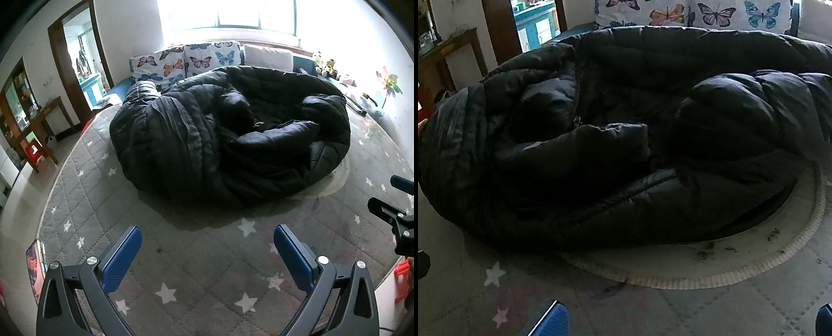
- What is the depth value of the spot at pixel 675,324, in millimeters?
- That's 170 mm.
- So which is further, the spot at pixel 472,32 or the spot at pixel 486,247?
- It would be the spot at pixel 472,32.
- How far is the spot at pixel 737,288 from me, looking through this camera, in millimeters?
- About 179 mm.
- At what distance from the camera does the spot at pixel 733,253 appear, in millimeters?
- Roughly 202 mm.
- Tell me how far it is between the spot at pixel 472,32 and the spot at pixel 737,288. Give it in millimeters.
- Estimated: 3118 mm.
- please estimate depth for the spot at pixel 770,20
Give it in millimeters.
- That's 1345 mm.
